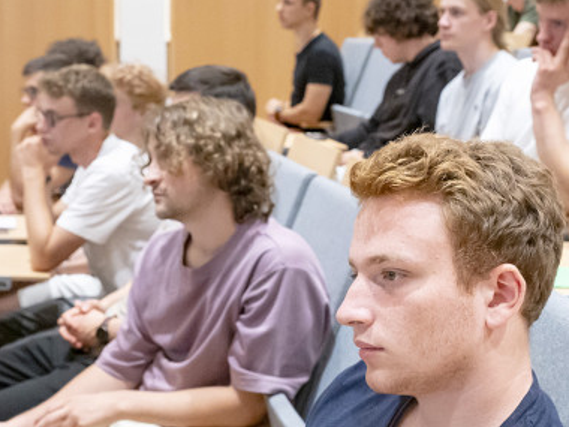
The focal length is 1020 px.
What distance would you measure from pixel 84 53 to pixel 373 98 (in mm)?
1615

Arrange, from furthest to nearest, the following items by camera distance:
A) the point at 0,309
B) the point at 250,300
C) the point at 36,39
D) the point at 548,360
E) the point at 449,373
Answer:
the point at 36,39, the point at 0,309, the point at 250,300, the point at 548,360, the point at 449,373

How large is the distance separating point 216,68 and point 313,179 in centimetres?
104

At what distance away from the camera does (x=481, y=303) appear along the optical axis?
105 cm

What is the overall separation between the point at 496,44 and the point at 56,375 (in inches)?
74.6

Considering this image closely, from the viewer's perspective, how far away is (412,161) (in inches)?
43.1

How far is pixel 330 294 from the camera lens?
1.99m

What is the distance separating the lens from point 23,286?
3338 mm

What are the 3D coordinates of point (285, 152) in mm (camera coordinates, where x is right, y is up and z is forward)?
(5, 268, 4460)

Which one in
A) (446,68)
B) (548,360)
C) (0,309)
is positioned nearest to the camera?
(548,360)

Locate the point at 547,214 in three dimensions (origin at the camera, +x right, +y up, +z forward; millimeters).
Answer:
(285, -2, 1083)

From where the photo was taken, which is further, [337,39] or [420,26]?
[337,39]

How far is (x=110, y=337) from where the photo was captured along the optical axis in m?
2.45

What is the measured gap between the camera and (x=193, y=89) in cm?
324

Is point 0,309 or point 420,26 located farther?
point 420,26

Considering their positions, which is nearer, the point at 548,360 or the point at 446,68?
the point at 548,360

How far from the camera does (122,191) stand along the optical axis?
295 cm

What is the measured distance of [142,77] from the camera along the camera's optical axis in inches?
135

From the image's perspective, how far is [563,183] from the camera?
2.29 meters

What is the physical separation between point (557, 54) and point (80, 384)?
139 cm

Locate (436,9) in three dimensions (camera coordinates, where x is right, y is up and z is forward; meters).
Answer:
(0.64, 0.86, 4.27)

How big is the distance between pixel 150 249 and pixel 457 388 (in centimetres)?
120

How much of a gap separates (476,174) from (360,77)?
4.89 meters
